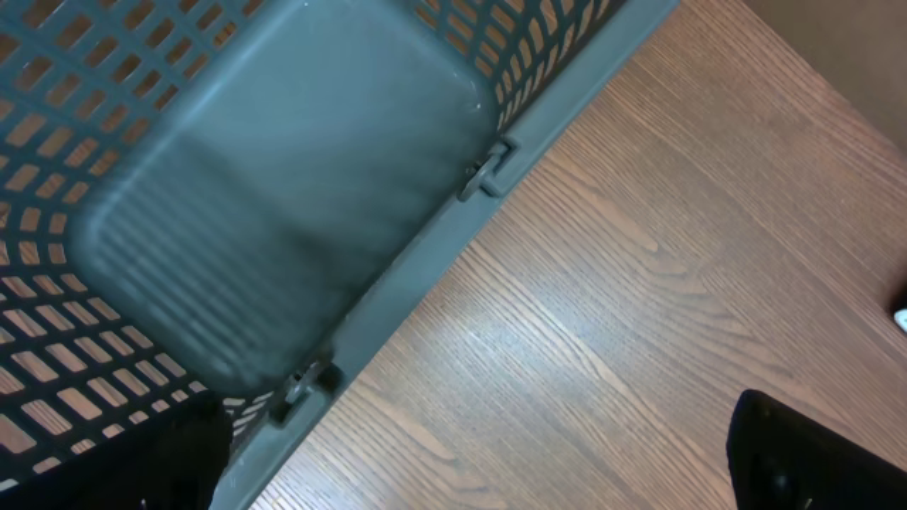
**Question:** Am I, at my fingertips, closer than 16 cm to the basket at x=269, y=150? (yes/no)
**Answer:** no

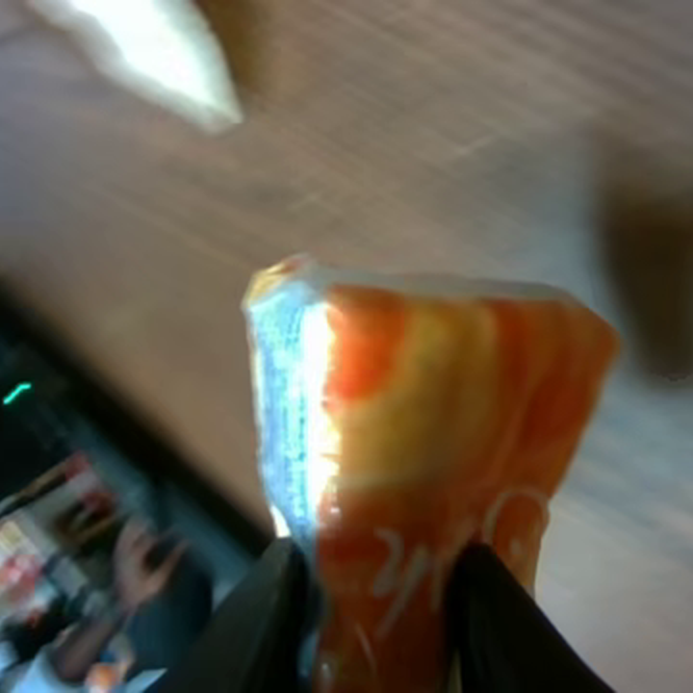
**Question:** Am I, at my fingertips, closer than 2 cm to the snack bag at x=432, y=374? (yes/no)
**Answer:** no

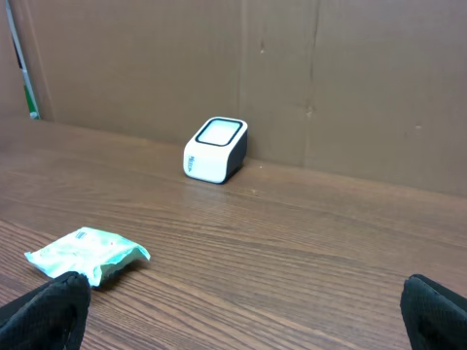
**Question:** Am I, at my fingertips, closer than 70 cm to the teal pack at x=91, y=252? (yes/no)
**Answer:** yes

